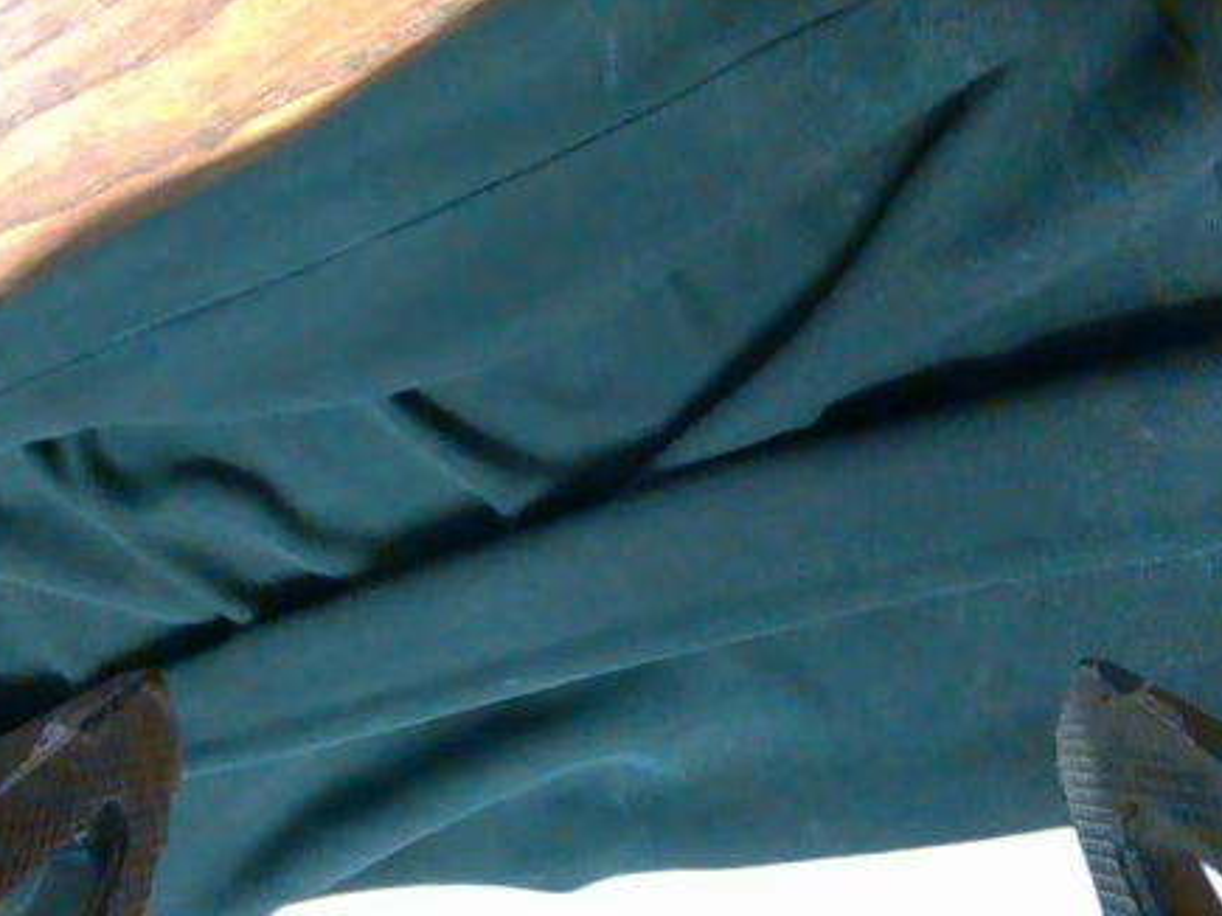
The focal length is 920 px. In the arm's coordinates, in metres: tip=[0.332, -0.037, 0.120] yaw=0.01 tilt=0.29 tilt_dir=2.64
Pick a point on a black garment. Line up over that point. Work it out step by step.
Black garment: pixel (740, 386)
Going straight down, the gripper lands at: (751, 410)
Gap right in the image ≈ -0.003 m
Gap up in the image ≈ 0.004 m
Image right, in the arm's axes = (cos(yaw), sin(yaw)) = (cos(0.01), sin(0.01)) = (1.000, 0.010)
Image up, in the arm's axes = (-sin(yaw), cos(yaw)) = (-0.010, 1.000)
Move = gap right × image right + gap up × image up = -0.003 × (1.000, 0.010) + 0.004 × (-0.010, 1.000) = (-0.003, 0.004) m
New position = tip + move = (0.332, -0.037) + (-0.003, 0.004) = (0.329, -0.033) m
Distance to move = √((-0.003)² + 0.004²) = 0.005 m
Already lined up (within 0.02 m)? 0.005 < 0.02, so yes
